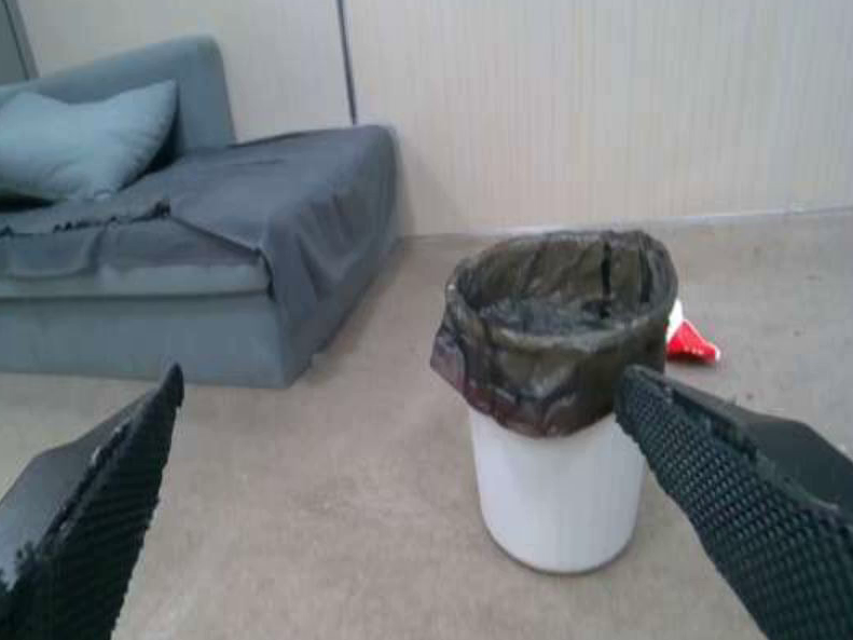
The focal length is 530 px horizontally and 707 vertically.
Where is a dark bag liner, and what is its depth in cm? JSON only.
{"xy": [512, 296], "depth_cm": 70.2}
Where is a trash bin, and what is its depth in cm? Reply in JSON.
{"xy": [563, 458], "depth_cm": 56.9}
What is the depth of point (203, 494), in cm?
87.6
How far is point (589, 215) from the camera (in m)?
1.52
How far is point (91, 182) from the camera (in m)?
1.41
